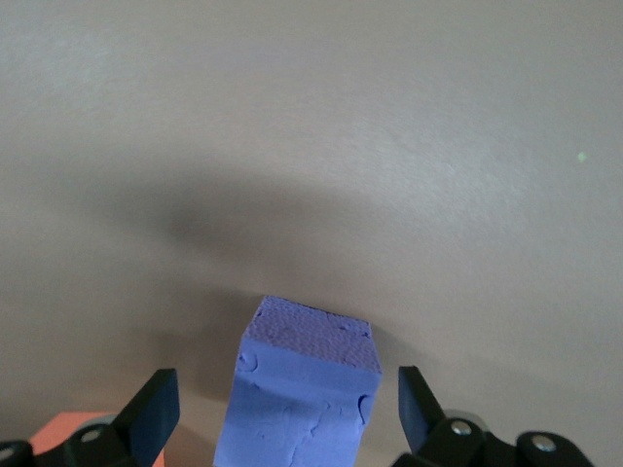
**If the gripper drifted off the orange block located at column 59, row 428 and ended up over the purple block located at column 308, row 369, which way did it drift, right or left?
A) left B) right**
B) right

**If the box drawn around the orange block located at column 59, row 428 is expanded until it covers the purple block located at column 308, row 369 too, which vertical edge of the box stays where it was, the left or right one?
A) left B) right**
A) left

